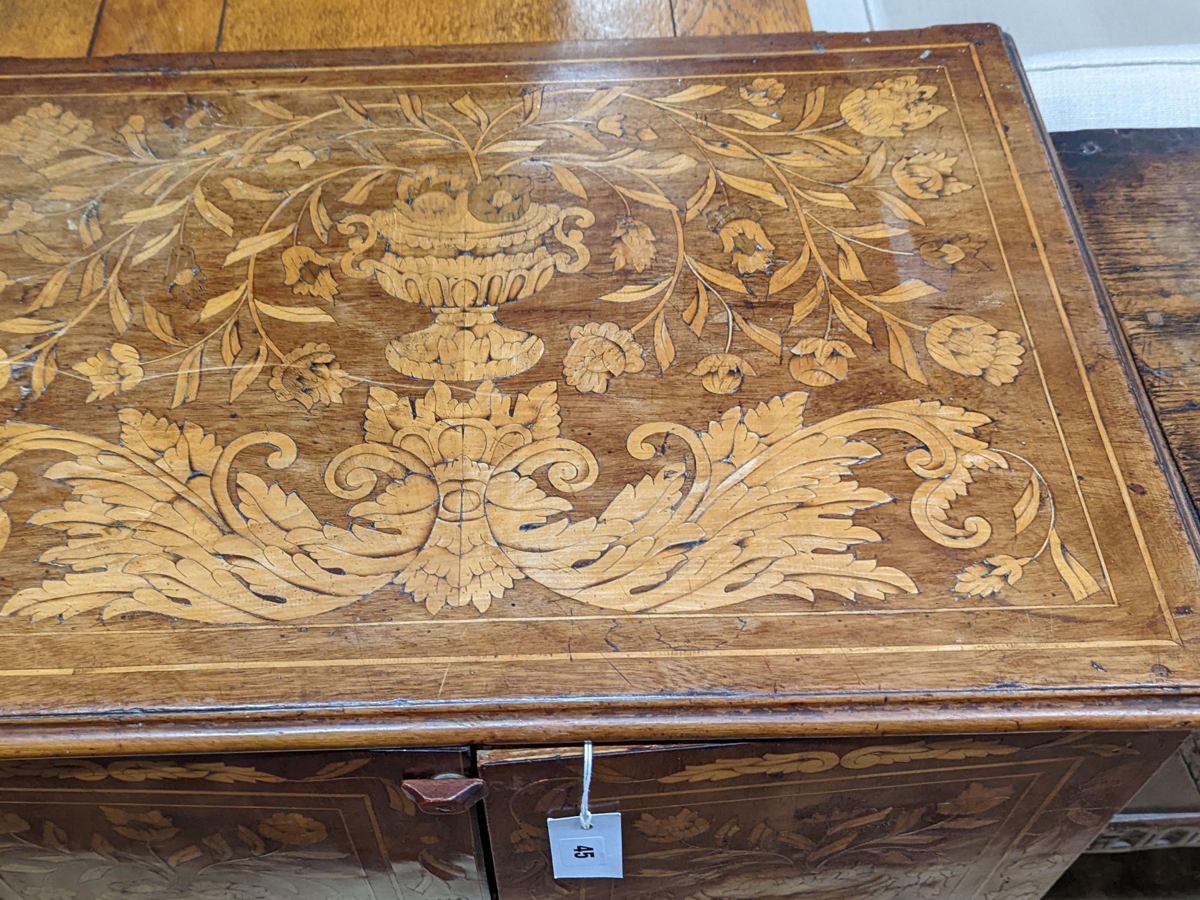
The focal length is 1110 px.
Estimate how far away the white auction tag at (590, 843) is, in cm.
74.0
